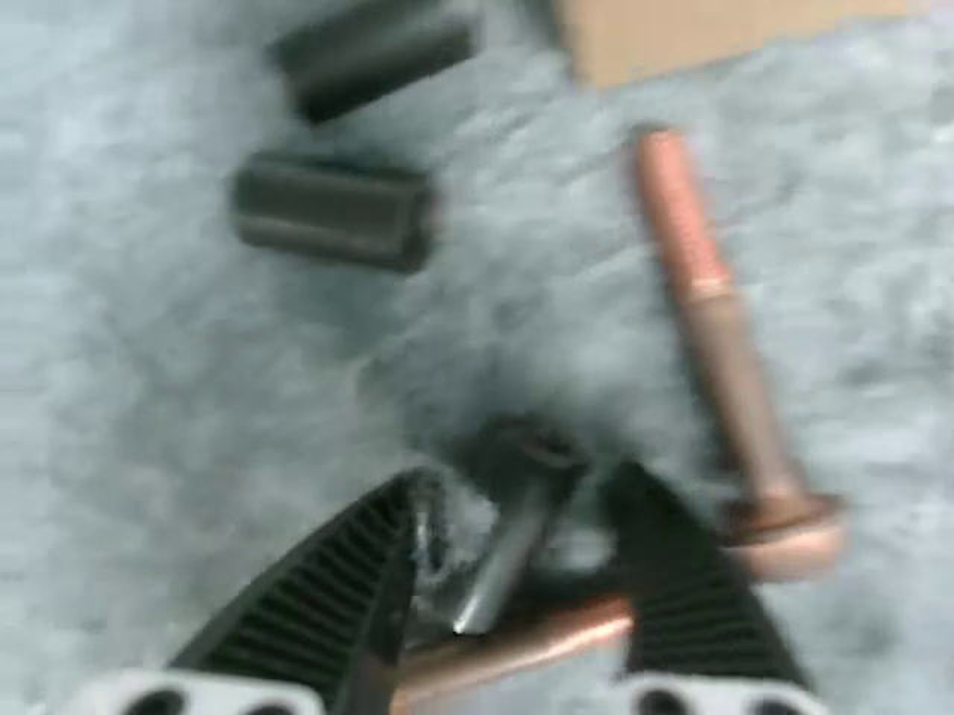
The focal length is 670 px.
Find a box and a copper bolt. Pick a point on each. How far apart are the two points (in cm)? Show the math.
Box: pixel (690, 40), depth: about 10.4 cm
Copper bolt: pixel (786, 532), depth: about 10.9 cm
Difference in the image plane: about 7.9 cm
Depth difference = 10.9 - 10.4 = 0.5 cm
Straight-line distance = sqrt(difference in the image plane^2 + depth difference^2) = sqrt(7.9^2 + 0.5^2) = 7.9 cm
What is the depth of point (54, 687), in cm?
15.5
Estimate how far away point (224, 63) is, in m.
0.128
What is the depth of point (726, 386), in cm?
11.2
